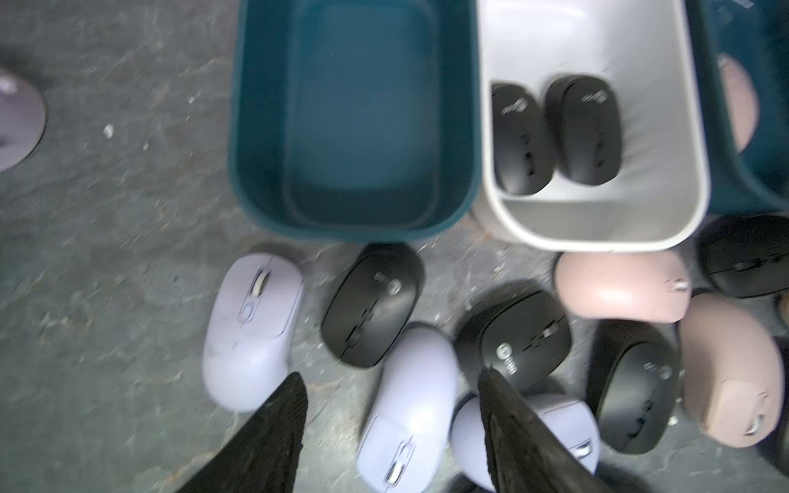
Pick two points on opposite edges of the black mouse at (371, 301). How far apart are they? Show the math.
True size: about 5.8 cm
Endpoints: (339, 284), (407, 321)
Apparent size = sqrt((407 - 339)^2 + (321 - 284)^2) = 77 px
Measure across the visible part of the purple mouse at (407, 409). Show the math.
True size: about 5.7 cm
Endpoints: (374, 399), (450, 424)
Apparent size = sqrt((450 - 374)^2 + (424 - 399)^2) = 80 px
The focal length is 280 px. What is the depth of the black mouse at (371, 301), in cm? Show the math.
Distance = focal length * true size / apparent size = 280 * 5.8 / 77 = 21.1 cm
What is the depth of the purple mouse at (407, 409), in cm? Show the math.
Distance = focal length * true size / apparent size = 280 * 5.7 / 80 = 19.9 cm
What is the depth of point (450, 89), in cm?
23.7
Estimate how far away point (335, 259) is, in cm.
23.6
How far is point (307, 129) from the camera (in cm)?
24.5
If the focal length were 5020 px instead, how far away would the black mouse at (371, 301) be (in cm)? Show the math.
Distance = focal length * true size / apparent size = 5020 * 5.8 / 77 = 378.1 cm
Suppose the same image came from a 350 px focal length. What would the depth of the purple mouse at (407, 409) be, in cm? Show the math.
Distance = focal length * true size / apparent size = 350 * 5.7 / 80 = 24.9 cm
